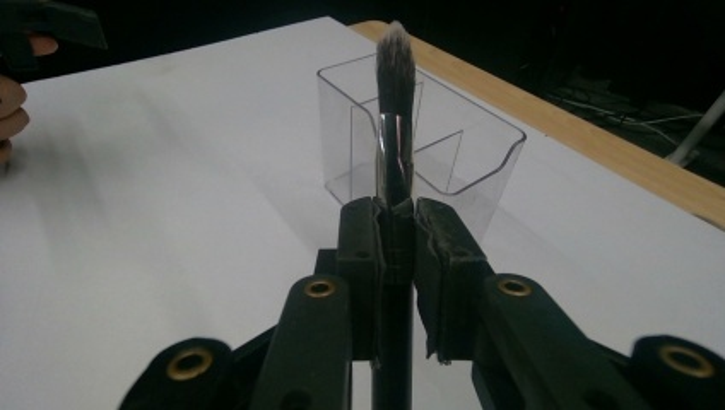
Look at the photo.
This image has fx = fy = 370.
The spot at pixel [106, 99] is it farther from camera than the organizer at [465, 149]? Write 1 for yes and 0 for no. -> 1
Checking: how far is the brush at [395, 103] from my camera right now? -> 8.6 centimetres.
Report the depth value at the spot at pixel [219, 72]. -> 45.9 centimetres.
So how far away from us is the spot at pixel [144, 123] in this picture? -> 37.4 centimetres.
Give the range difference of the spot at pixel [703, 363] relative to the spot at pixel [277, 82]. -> -39.2 centimetres.
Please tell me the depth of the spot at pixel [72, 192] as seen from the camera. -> 30.2 centimetres.
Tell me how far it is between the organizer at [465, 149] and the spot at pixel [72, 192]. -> 31.1 centimetres.
